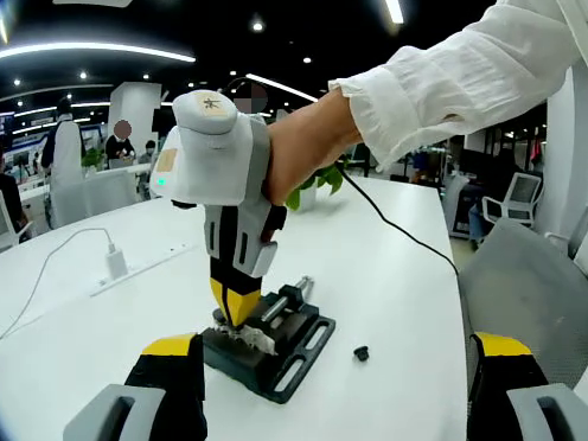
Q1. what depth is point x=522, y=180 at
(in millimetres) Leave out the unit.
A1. 1629

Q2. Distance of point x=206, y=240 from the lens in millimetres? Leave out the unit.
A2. 233

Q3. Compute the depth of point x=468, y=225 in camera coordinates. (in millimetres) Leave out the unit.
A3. 2512

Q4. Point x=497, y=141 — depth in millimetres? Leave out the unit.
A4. 4029

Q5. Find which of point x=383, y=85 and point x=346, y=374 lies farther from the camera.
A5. point x=346, y=374

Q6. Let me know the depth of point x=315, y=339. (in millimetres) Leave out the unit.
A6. 295

